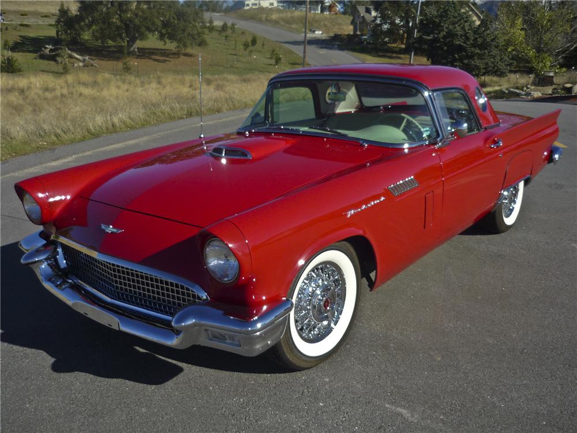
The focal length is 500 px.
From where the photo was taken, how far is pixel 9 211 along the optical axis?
568cm

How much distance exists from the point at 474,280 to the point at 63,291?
2.89 m

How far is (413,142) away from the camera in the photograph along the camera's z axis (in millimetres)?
3543

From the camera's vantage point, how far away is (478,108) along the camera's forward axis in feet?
14.0

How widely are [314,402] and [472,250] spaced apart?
8.17ft

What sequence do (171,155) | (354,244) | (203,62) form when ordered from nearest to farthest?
(354,244), (171,155), (203,62)

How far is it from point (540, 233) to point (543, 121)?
1.09 metres

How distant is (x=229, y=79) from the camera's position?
28875 mm

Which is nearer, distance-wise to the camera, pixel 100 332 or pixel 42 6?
pixel 100 332

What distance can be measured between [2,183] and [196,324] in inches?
230

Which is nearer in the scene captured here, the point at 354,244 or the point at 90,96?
the point at 354,244

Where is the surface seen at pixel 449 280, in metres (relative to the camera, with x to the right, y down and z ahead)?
(1.24, 0.49, 3.88)

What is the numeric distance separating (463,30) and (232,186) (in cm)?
3532

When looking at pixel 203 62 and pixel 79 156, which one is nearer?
pixel 79 156

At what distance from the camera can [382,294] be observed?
12.0ft

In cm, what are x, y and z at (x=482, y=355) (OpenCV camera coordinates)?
(112, 80, 291)

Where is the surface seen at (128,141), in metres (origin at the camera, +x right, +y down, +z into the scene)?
(-3.26, -1.54, 10.31)

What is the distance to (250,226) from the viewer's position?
233 cm

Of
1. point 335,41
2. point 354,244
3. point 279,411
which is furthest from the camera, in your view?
point 335,41

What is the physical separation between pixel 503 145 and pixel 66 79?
26971mm

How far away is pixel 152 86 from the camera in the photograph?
79.7ft

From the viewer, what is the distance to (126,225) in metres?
2.71

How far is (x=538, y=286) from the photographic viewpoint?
378cm
